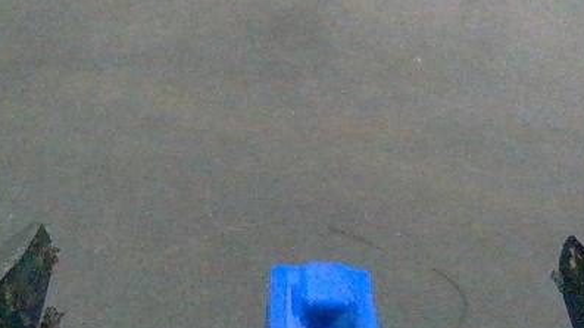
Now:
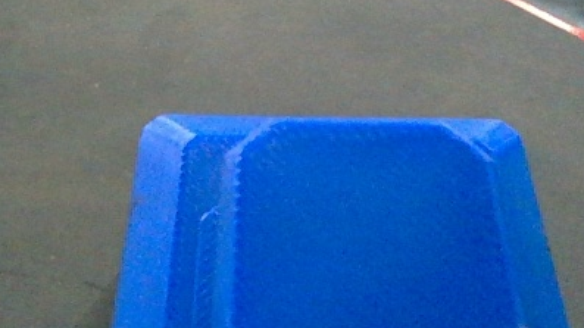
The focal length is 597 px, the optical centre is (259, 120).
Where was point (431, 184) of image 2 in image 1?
moved
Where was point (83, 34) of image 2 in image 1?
[395, 1]
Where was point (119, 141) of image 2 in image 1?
[449, 125]
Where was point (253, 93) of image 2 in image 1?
out of view
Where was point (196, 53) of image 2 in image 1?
[517, 41]
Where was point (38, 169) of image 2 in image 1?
[373, 137]
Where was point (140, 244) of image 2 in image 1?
moved
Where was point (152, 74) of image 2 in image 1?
[472, 56]
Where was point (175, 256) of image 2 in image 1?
moved
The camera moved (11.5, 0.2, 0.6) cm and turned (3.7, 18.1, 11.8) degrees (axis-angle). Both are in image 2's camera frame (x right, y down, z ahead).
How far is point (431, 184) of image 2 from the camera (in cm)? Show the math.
Same point in image 1: it moved, so can't triangulate
Depth by eye ≈ 6.6 cm
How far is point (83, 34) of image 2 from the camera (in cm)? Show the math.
Same point in image 1: (395, 1)
Lens distortion: small
Corrected for the turn = (395, 1) rotated by (-3.7, -18.1, -11.8) degrees = (182, 37)
Disparity in x = 182 − 83 = 99 px
Pixels from centre = 182 − 259 = -77 px
Depth = (focal length × move right − pixels from centre × move ahead) / disparity = (597 × 11.5 − (-77) × 0.6) / 99 = (6865.5 − (-46.2)) / 99 = 6911.7 / 99 = 69.8 cm
